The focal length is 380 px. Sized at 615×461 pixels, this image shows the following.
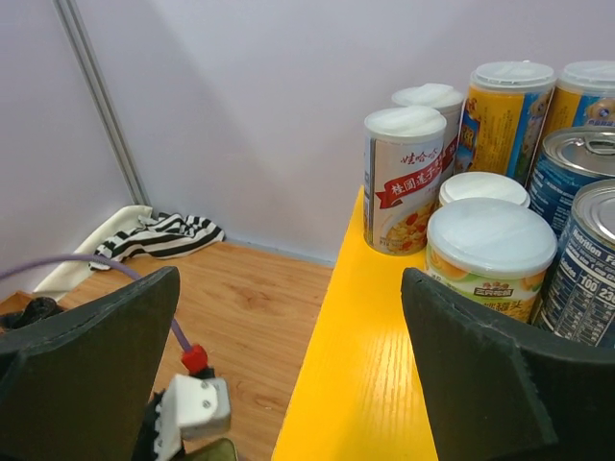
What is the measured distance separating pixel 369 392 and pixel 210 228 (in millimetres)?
815

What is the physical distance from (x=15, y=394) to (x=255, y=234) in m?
0.905

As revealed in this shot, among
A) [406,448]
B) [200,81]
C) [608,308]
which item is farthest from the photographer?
[200,81]

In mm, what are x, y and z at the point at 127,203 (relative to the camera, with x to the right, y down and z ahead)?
(-501, -71, 1051)

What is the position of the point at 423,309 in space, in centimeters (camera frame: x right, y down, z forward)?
(3.9, 2.7, 12.3)

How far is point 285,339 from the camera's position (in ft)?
2.332

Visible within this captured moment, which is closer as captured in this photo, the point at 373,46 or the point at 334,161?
the point at 373,46

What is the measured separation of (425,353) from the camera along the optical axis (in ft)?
0.397

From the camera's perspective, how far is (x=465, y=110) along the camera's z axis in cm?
34.3

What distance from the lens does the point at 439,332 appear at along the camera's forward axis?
10.9cm

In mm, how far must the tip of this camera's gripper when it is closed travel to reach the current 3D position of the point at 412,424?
146

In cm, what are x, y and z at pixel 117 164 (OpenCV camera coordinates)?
(-50.2, -17.0, 99.7)

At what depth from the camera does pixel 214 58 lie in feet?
2.405

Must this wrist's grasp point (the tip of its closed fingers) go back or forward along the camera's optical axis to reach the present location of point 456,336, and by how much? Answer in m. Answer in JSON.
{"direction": "back", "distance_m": 0.052}

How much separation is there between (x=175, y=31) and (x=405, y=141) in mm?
648

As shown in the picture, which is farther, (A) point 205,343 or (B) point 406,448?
(A) point 205,343

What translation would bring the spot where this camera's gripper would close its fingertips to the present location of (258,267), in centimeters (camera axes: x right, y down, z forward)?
(-10.4, 7.4, 73.7)

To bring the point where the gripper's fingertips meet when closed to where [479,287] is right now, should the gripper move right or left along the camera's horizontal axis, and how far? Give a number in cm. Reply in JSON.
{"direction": "right", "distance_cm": 11.1}

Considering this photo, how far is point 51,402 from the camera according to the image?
7.6 cm

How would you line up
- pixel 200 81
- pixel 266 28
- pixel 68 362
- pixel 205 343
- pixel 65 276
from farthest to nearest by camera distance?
pixel 65 276 > pixel 200 81 > pixel 205 343 > pixel 266 28 > pixel 68 362

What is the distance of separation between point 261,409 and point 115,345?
564mm

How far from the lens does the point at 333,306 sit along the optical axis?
30.7cm

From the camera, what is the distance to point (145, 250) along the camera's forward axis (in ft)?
3.026

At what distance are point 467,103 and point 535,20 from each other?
11.08 inches

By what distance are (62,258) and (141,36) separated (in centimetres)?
55.0

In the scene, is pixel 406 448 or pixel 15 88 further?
pixel 15 88

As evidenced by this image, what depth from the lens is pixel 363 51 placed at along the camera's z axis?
2.005 ft
